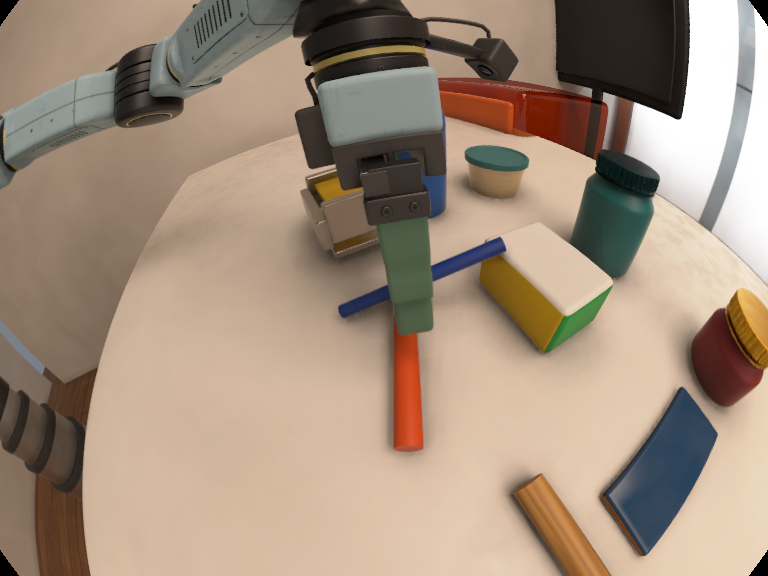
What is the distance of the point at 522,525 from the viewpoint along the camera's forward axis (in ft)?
0.34

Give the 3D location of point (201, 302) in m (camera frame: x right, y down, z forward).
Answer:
(-0.208, 0.017, 0.272)

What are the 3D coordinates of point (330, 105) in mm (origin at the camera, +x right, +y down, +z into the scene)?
(-21, -70, 91)

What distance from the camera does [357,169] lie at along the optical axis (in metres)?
0.11

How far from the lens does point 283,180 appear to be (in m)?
0.51

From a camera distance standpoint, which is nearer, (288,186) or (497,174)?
(497,174)

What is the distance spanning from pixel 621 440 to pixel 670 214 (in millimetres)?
476

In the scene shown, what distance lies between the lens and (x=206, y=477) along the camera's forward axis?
0.14m

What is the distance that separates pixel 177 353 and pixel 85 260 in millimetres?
1356

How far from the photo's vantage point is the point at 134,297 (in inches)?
11.86

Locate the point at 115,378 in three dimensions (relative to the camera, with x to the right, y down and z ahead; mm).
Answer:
(-303, 102, 200)

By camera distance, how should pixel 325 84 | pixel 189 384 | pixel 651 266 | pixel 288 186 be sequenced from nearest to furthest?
pixel 325 84, pixel 189 384, pixel 651 266, pixel 288 186

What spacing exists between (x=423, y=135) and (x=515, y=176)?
29.2cm

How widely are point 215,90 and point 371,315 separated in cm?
109.2

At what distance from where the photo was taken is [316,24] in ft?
0.30

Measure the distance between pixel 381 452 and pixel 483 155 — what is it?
37.3cm

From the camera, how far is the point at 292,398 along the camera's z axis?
0.18m

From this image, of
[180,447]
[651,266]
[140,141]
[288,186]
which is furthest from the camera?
[140,141]

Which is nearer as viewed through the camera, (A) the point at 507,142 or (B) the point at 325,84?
(B) the point at 325,84

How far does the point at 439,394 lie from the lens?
0.18 meters

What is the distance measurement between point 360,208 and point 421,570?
28.6 centimetres

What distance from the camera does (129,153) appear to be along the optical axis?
0.68m
